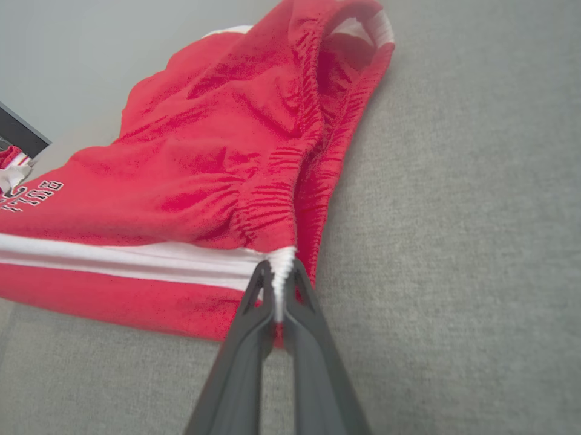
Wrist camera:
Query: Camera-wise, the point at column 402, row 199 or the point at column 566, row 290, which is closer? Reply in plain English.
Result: The point at column 566, row 290 sits closer.
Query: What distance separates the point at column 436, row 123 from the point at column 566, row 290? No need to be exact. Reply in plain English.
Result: 0.09 m
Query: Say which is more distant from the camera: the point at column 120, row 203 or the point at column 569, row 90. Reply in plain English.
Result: The point at column 120, row 203 sits farther back.
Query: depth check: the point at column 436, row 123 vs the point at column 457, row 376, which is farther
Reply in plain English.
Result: The point at column 436, row 123 is the more distant one.
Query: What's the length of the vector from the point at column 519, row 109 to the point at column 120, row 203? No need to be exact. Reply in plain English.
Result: roughly 0.19 m
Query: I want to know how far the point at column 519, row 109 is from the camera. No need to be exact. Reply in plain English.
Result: I'd estimate 0.13 m.
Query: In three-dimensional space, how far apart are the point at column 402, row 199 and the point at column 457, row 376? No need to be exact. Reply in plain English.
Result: Around 0.07 m.
